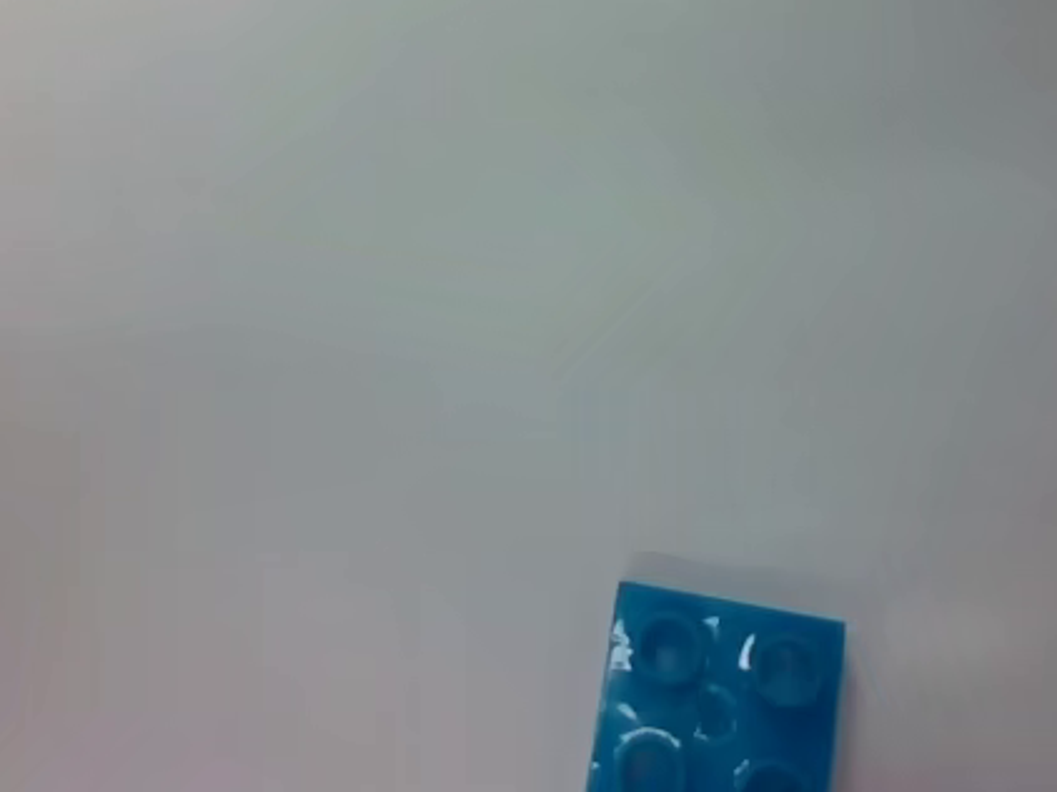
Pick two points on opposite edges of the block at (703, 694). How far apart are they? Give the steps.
Physical span ≈ 3.2 cm
Edges: (601, 685), (840, 708)
Span in the image = √((840 - 601)² + (708 - 685)²) = 240 px
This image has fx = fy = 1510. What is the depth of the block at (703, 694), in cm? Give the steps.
Depth = focal length · physical span / span in the image = 1510 · 3.2 / 240 = 20.1 cm
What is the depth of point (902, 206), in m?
0.23
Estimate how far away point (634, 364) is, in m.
0.22
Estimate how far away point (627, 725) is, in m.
0.20
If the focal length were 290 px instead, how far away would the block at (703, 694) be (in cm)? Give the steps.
Depth = focal length · physical span / span in the image = 290 · 3.2 / 240 = 3.9 cm
